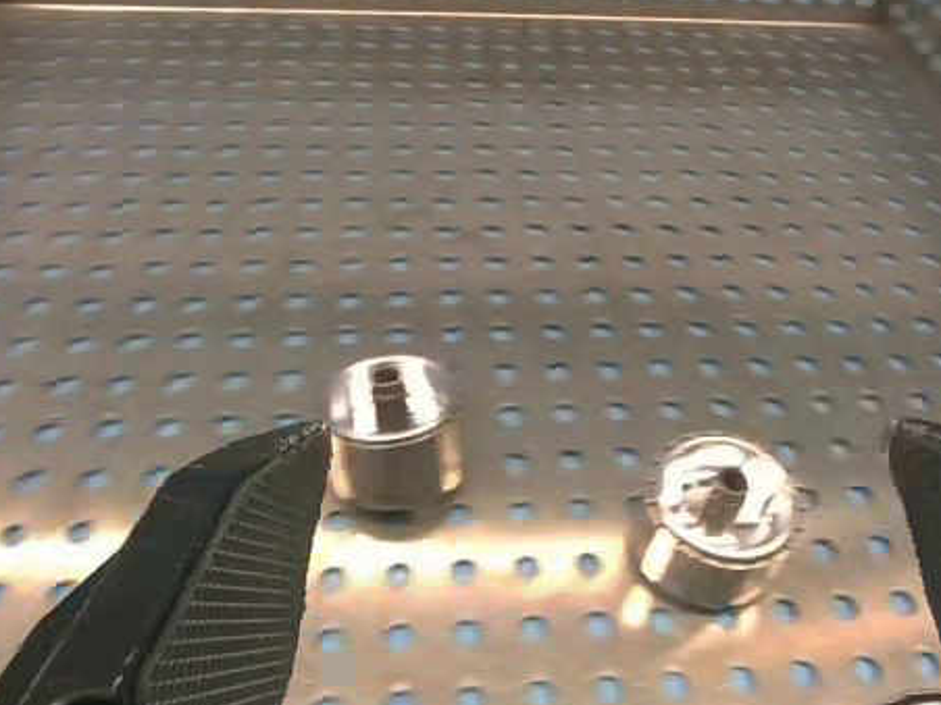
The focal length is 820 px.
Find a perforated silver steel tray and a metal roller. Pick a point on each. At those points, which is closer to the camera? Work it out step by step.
Perforated silver steel tray: at (673, 181), depth ≈ 31.6 cm
Metal roller: at (390, 404), depth ≈ 20.8 cm
Depths: 20.8 < 31.6
Closer: metal roller
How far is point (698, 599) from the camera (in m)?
0.201
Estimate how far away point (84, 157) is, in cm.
30.2
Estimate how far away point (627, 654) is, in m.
0.194
